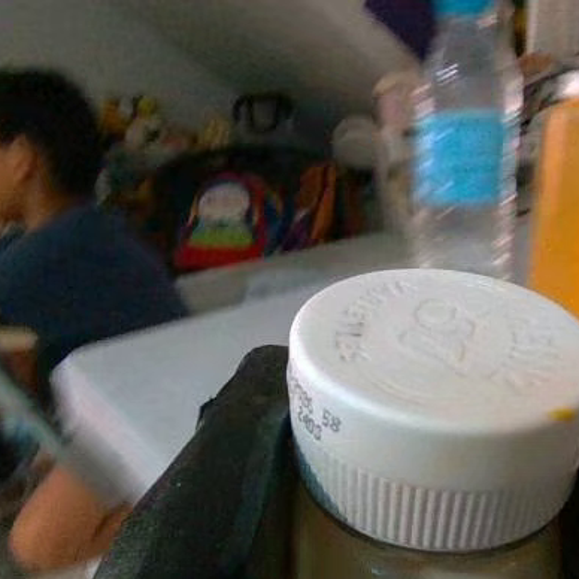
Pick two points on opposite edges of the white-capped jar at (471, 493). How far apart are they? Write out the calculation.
Real size ≈ 3.0 cm
Edges: (300, 490), (567, 496)
Size in pixels = √((567 − 300)² + (496 − 490)²) = 267 px
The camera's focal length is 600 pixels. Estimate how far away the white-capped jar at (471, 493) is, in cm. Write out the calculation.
Distance = focal length × real size / size in pixels = 600 × 3.0 / 267 = 6.7 cm
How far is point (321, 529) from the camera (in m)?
0.070
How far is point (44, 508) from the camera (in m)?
0.874
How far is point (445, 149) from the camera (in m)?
0.358
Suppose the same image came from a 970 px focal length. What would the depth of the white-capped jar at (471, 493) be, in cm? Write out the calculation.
Distance = focal length × real size / size in pixels = 970 × 3.0 / 267 = 10.9 cm
